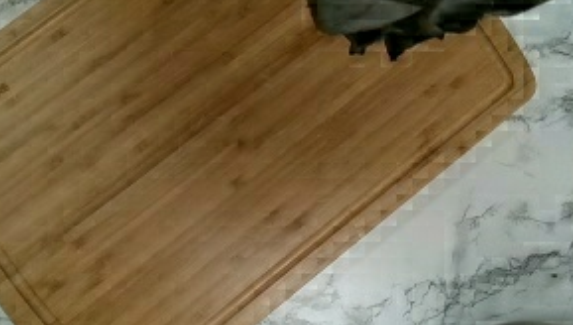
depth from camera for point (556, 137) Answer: 18.8 in
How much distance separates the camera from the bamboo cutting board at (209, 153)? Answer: 17.7 in
